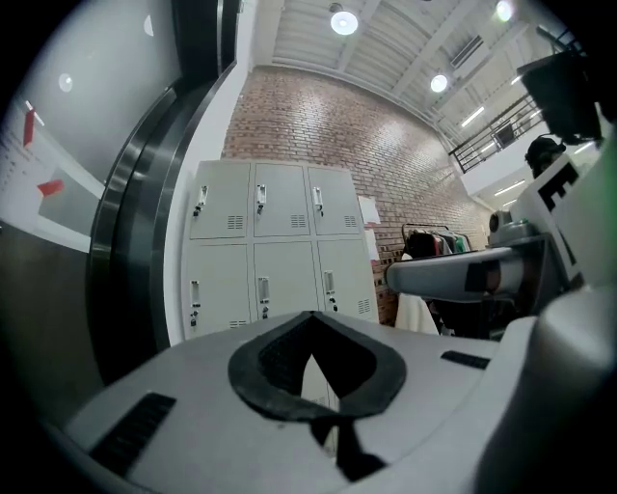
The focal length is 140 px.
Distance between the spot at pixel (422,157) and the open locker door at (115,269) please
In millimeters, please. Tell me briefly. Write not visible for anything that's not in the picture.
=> not visible
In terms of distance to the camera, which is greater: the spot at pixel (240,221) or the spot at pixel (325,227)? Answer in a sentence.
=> Between the spot at pixel (240,221) and the spot at pixel (325,227), the greater distance from the camera belongs to the spot at pixel (325,227).
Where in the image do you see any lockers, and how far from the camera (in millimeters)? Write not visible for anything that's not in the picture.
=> (261,252), 602 millimeters
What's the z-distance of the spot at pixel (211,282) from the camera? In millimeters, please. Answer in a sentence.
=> The z-distance from the camera to the spot at pixel (211,282) is 513 millimeters.
